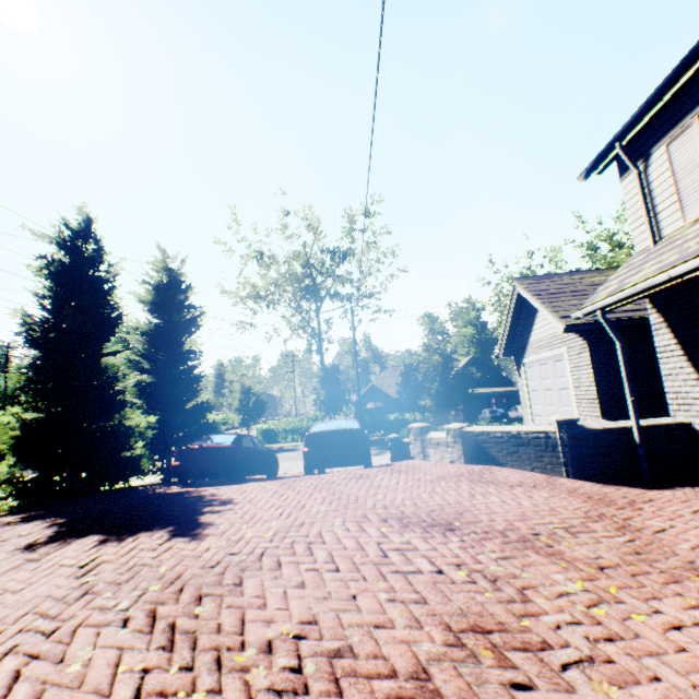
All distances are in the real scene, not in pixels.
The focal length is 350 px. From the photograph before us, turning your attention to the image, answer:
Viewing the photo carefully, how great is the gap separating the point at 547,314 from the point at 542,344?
2158mm

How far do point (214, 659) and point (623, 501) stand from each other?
5842 millimetres

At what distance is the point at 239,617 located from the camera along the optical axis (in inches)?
114

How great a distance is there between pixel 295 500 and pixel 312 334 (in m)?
31.6

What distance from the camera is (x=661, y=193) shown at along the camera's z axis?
22.2ft

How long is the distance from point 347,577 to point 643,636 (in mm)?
2330

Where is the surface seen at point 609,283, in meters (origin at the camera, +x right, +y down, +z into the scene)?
(5.45, -1.38, 7.31)

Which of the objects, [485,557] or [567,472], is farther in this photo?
[567,472]

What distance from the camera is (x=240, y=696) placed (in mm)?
2148

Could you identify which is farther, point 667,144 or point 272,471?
point 272,471

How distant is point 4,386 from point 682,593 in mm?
52811

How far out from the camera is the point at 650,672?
2.19 m

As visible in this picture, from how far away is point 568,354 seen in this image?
415 inches

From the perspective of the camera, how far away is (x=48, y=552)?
15.6 ft

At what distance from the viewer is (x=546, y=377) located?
12.2 meters

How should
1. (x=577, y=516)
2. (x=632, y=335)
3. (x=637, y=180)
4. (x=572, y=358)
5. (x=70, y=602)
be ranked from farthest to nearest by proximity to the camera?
1. (x=572, y=358)
2. (x=632, y=335)
3. (x=637, y=180)
4. (x=577, y=516)
5. (x=70, y=602)

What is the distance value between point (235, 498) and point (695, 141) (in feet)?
33.8

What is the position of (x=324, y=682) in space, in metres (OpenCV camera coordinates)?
(-0.16, 2.12, 2.22)

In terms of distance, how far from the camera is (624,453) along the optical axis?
21.8ft

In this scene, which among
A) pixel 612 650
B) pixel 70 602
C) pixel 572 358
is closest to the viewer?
pixel 612 650

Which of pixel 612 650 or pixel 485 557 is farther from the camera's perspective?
pixel 485 557

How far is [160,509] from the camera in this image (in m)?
6.50

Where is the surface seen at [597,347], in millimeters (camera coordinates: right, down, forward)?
(6793, -45, 9555)
